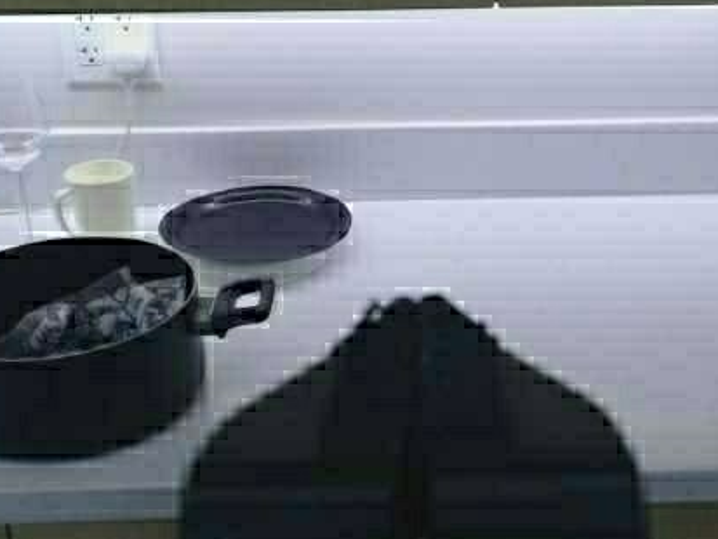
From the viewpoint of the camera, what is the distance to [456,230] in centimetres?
126.0

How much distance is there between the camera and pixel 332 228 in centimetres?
123.4

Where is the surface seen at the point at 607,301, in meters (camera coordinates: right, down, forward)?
(0.247, 0.032, 1.097)

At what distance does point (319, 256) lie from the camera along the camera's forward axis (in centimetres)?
117.0

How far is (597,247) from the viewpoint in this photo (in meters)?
1.212

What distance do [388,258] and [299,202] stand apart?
0.151 meters

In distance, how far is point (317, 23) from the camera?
126.8 cm

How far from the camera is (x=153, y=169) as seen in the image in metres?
1.326

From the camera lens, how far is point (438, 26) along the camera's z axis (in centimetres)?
127.1

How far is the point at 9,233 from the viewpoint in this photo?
1.280m

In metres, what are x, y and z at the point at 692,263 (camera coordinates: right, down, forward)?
(0.357, -0.007, 1.173)

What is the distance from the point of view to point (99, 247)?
1.036m

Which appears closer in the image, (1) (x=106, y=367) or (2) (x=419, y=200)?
(1) (x=106, y=367)

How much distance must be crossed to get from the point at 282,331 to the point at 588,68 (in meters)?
0.506

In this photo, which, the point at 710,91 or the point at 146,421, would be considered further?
the point at 710,91

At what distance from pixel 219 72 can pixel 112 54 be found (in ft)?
0.389

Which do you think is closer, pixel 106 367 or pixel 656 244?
pixel 106 367

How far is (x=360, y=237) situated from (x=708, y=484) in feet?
1.741

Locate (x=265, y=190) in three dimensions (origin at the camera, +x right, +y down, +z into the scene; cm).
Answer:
(-10.8, -9.1, 130.4)

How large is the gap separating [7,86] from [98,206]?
0.150m

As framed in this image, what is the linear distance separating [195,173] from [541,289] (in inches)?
17.58
